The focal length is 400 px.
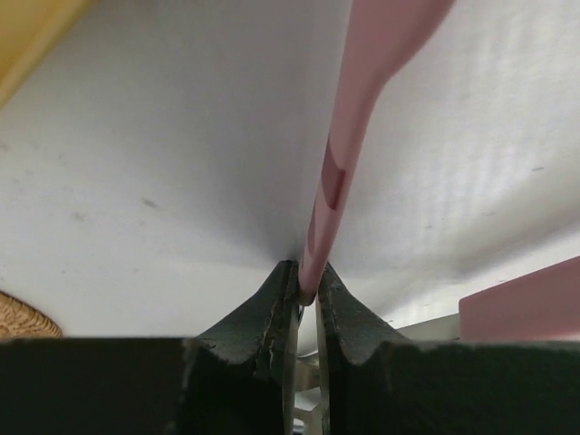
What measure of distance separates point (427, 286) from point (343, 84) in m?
0.089

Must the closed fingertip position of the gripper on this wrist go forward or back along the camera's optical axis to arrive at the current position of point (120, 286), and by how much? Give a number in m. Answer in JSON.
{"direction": "forward", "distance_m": 0.043}

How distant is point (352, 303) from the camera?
98 mm

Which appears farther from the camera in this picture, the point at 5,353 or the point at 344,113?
the point at 344,113

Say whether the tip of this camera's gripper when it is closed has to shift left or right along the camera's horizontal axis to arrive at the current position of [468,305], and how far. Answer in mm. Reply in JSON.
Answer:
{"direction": "right", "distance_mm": 55}

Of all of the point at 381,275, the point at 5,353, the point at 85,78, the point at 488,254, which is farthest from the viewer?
the point at 381,275

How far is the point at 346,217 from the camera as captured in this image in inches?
4.94

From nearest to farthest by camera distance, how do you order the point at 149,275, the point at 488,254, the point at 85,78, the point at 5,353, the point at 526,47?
the point at 5,353
the point at 526,47
the point at 85,78
the point at 488,254
the point at 149,275

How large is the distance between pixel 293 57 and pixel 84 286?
167mm

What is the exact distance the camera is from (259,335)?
0.078 m

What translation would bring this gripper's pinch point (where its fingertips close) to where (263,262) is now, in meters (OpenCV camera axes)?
(-0.017, -0.002, 0.005)

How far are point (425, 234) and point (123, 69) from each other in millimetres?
98

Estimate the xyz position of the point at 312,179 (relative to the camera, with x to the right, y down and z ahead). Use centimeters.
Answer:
(0.7, -1.1, 11.6)

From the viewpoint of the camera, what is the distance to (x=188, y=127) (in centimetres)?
11.1

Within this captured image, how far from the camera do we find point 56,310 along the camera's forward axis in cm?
23.0

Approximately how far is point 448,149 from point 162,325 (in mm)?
181

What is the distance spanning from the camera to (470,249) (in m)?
0.126

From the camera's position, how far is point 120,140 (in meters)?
0.119

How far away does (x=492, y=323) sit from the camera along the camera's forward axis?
12.3 cm

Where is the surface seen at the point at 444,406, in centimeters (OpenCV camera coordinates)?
(1.2, 1.5, 2.9)

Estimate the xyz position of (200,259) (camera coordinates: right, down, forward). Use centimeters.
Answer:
(-3.6, 1.7, 16.1)

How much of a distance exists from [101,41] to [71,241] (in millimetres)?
102

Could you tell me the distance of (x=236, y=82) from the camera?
0.097m

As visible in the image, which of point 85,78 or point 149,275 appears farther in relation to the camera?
point 149,275

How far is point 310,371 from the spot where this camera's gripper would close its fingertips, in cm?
9.0

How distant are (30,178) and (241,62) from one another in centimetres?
9.6
